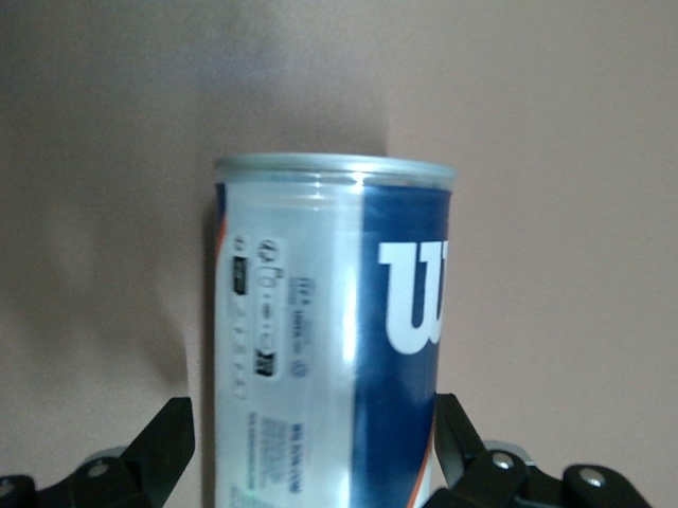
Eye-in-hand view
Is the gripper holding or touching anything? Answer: The gripper's black jaws are on either side of the can, but it's not clear whether they are touching it.
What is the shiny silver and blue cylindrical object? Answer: A can
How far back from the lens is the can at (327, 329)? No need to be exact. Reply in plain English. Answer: The can at (327, 329) lies at roughly 12 cm from the camera.
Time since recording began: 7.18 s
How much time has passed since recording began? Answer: 7.18 seconds have passed since recording began.
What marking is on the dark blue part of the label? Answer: Large white lettering
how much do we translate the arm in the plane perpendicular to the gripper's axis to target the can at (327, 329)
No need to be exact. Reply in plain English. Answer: The horizontal and vertical correction to target the can at (327, 329) is 1 cm to the right and 4 cm up.
